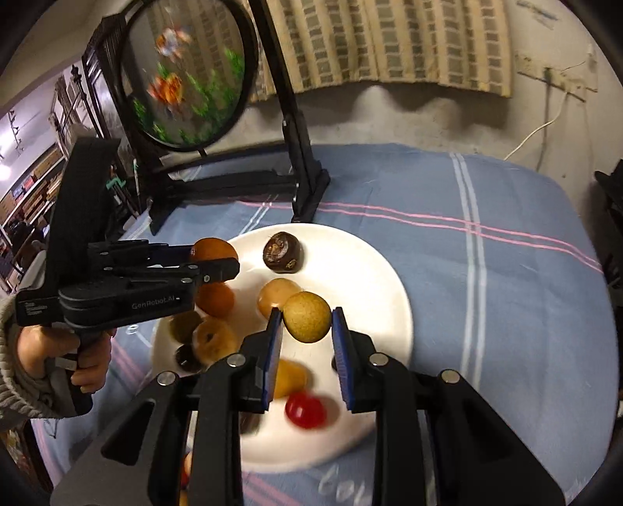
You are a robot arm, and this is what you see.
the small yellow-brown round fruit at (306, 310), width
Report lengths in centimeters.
Roughly 2.4cm.

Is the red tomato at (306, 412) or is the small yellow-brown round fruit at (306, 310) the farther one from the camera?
The red tomato is further away.

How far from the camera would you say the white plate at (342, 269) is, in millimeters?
240mm.

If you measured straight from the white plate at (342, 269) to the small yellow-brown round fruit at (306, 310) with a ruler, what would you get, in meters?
Straight line: 0.132m.

